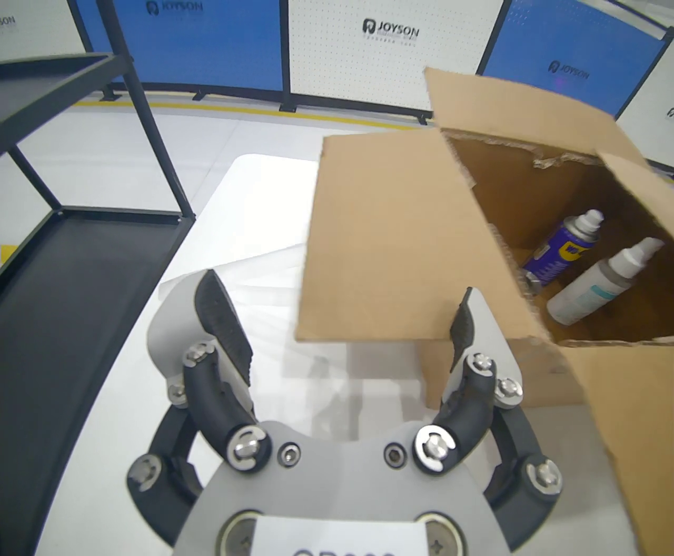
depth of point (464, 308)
Roughly 0.106 m
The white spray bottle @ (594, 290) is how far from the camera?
Roughly 0.258 m
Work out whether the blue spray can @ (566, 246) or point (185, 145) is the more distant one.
Point (185, 145)
